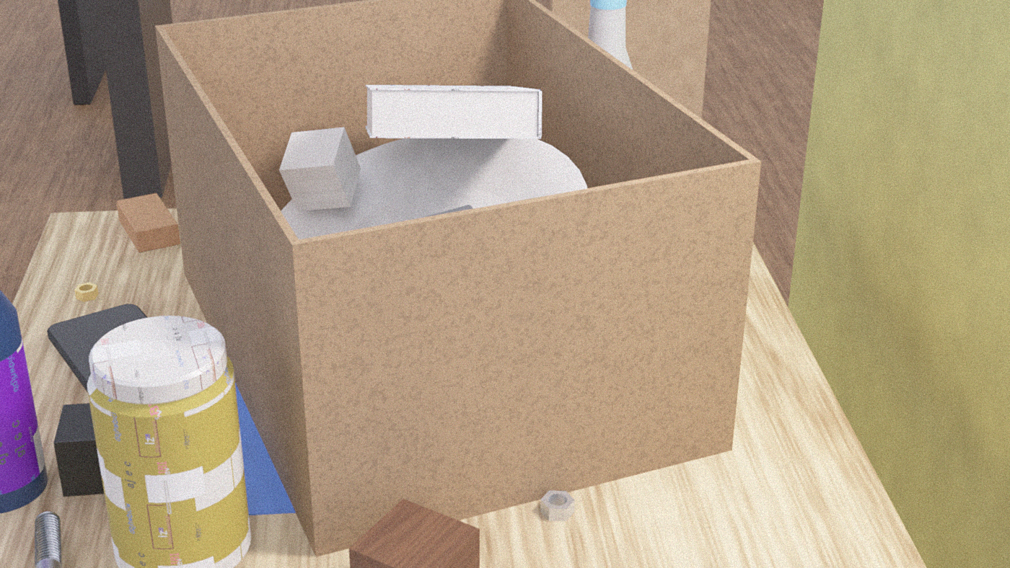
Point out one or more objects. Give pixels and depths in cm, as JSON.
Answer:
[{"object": "box", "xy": [148, 223], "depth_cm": 125.2}, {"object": "nut", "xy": [557, 505], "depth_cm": 92.2}]

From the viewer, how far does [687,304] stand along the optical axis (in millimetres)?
917

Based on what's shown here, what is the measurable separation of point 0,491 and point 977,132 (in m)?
0.694

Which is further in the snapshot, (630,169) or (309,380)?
(630,169)

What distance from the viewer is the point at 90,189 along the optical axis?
319.7 cm

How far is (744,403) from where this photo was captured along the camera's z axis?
3.431ft

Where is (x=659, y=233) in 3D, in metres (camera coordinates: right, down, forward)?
(0.095, -0.031, 0.882)

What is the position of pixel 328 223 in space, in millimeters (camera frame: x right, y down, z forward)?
(-136, -46, 1096)

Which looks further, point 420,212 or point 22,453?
point 420,212

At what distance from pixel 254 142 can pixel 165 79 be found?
0.099m

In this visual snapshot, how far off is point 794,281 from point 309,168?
1.881 feet

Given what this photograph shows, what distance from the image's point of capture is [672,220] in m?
0.881

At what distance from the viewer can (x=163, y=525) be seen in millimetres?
832

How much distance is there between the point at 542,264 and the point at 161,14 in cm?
259.9

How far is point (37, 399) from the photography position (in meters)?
1.045

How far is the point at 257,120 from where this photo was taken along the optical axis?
3.843 ft

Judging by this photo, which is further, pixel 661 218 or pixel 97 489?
pixel 97 489

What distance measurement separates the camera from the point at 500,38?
4.016ft
